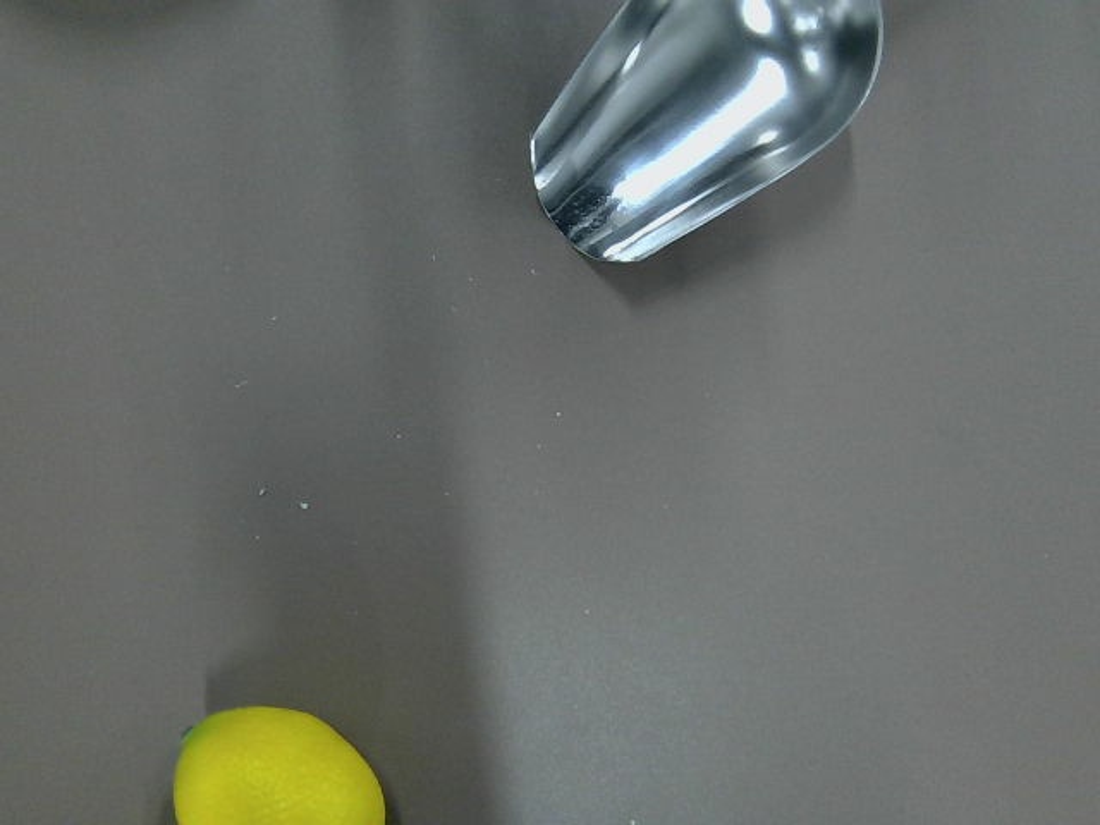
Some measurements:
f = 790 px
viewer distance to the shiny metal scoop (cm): 32.2
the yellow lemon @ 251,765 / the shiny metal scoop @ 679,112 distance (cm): 30.6
